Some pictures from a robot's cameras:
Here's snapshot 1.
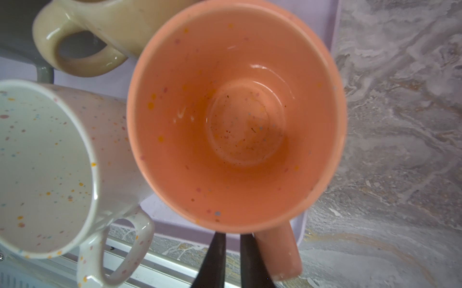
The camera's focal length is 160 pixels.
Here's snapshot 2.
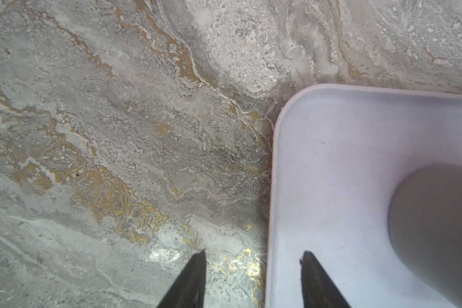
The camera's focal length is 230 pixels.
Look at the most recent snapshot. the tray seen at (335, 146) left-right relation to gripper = right
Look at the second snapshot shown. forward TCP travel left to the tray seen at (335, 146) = 7.4 cm
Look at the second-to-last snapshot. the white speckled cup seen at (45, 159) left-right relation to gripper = left
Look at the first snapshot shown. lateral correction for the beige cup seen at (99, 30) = left
